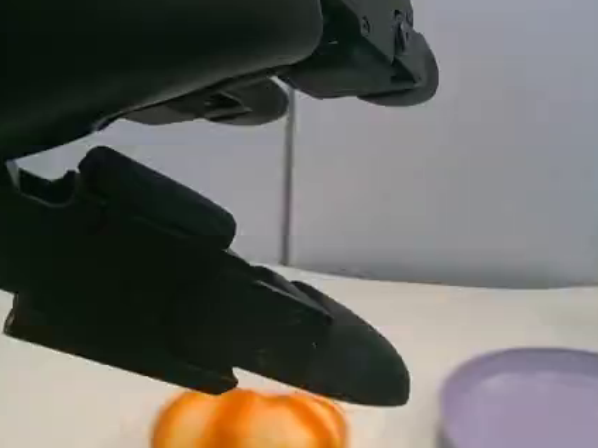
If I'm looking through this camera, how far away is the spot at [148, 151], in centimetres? 56.4
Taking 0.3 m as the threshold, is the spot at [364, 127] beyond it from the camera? yes
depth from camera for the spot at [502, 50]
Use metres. 0.503
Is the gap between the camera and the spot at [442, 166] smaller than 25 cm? no
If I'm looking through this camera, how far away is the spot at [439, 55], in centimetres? 51.0
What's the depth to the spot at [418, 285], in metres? 0.572
